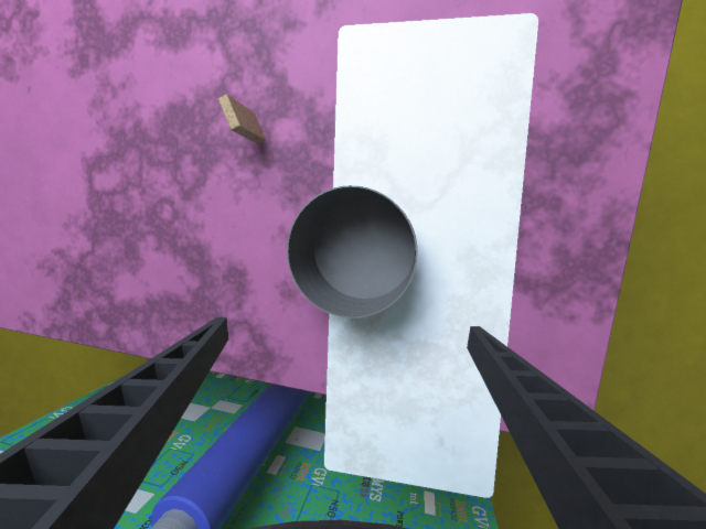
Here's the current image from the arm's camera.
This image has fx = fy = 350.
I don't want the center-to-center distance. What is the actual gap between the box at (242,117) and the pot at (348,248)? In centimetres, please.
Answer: 10.9 cm.
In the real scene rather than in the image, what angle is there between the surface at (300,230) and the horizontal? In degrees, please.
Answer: 89 deg.
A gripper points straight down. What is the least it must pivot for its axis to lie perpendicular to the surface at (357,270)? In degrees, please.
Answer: 0 deg.
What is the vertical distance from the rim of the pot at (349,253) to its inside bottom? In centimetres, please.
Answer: 7.7 cm.
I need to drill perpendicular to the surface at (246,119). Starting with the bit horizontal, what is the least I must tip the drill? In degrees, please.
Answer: 0 deg.
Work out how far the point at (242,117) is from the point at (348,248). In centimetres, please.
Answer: 17.7 cm.
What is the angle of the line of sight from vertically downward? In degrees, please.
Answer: 13 deg.
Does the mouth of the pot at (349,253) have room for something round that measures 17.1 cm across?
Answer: No.
